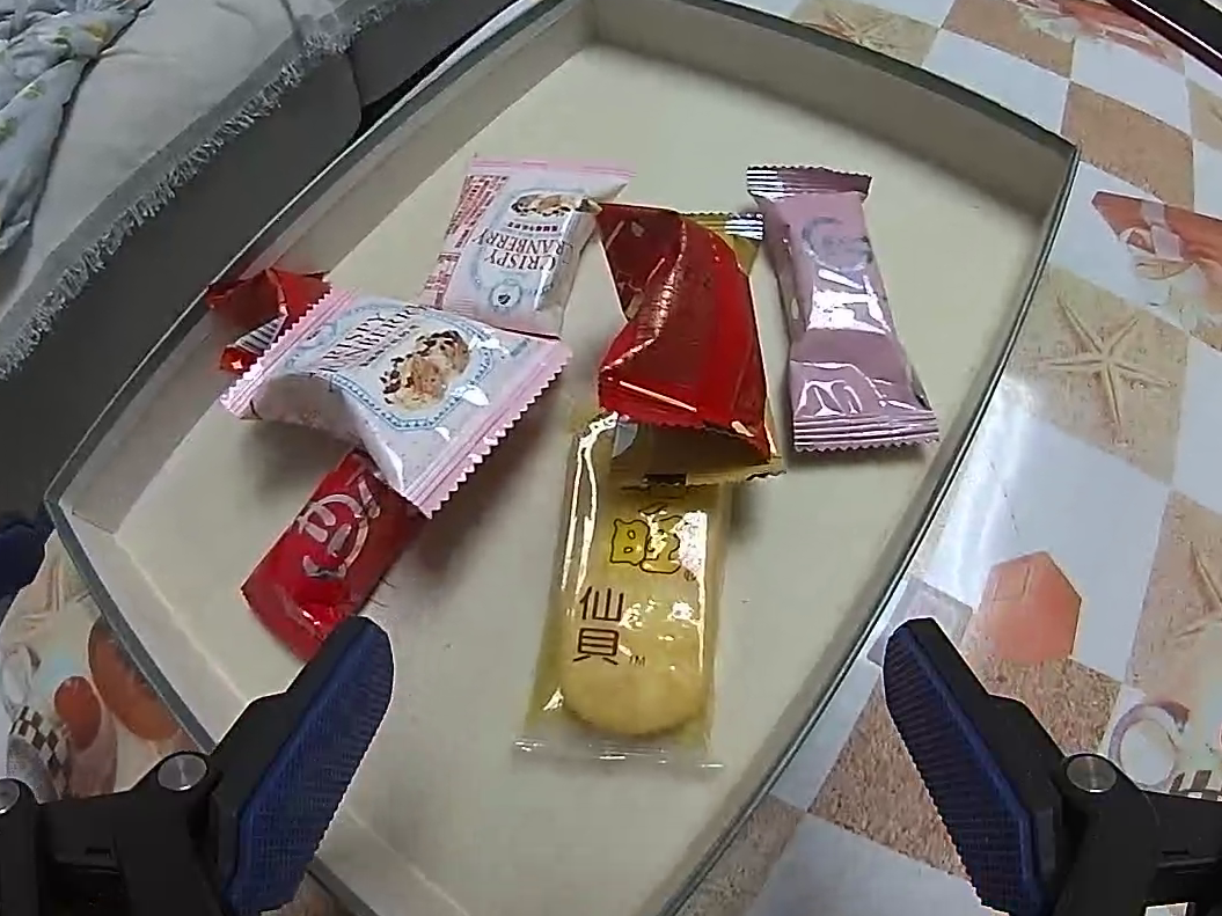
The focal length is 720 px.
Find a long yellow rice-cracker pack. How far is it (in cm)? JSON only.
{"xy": [635, 602], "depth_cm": 15.7}
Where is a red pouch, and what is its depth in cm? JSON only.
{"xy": [687, 342], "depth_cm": 14.9}
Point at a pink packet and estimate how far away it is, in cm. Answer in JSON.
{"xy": [832, 313], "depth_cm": 18.5}
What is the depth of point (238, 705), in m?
0.17
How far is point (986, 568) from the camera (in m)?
0.17
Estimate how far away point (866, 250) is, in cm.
19.5
